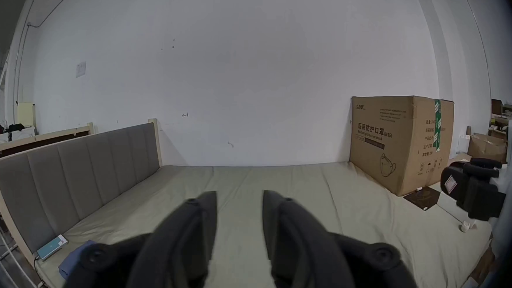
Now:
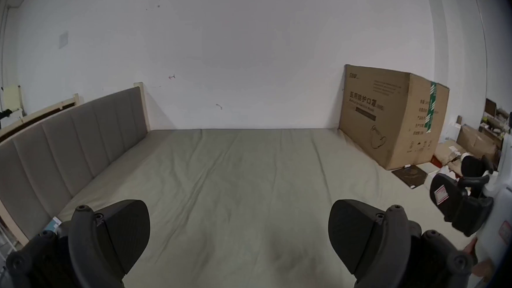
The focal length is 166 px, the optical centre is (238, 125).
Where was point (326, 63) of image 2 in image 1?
[332, 97]
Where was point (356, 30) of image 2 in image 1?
[359, 62]
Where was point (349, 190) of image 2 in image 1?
[361, 220]
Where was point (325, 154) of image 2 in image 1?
[336, 186]
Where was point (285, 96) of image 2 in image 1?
[295, 133]
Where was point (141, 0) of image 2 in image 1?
[156, 39]
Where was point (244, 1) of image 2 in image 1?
[252, 42]
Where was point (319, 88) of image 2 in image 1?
[328, 122]
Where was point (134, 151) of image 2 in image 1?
[145, 184]
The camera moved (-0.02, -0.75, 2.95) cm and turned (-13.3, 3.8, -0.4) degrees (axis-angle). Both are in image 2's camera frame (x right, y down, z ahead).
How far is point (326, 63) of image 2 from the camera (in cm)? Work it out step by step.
In image 1: (332, 97)
Lens distortion: too large to triangulate
Depth by eye ≈ 100.1 cm
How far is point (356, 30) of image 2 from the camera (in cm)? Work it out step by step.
In image 1: (359, 62)
Lens distortion: too large to triangulate
Depth by eye ≈ 88.7 cm
